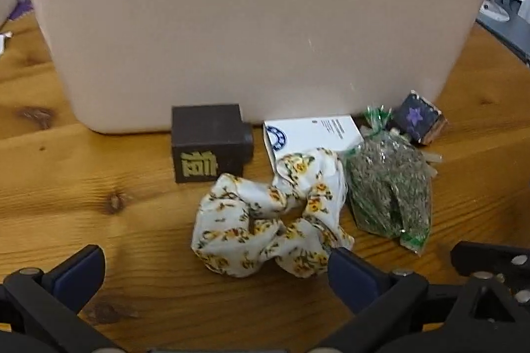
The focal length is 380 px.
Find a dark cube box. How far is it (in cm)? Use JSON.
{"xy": [210, 148], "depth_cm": 19.9}
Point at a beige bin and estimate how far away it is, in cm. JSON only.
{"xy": [257, 12], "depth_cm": 17.3}
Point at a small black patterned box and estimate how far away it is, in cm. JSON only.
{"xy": [418, 116], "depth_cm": 20.7}
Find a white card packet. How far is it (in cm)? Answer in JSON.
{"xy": [309, 133], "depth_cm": 22.6}
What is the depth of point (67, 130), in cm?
24.7
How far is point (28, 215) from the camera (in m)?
0.20
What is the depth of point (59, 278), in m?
0.11
